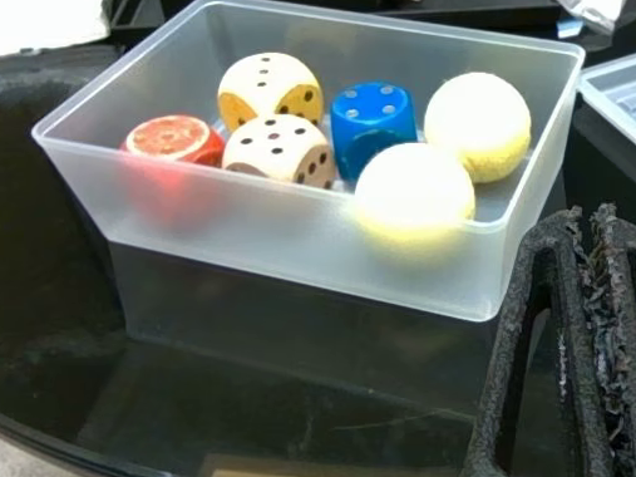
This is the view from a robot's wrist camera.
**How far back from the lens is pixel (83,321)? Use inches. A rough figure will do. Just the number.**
18

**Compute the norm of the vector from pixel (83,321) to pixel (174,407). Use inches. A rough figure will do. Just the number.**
3

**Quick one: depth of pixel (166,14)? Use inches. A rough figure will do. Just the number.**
26

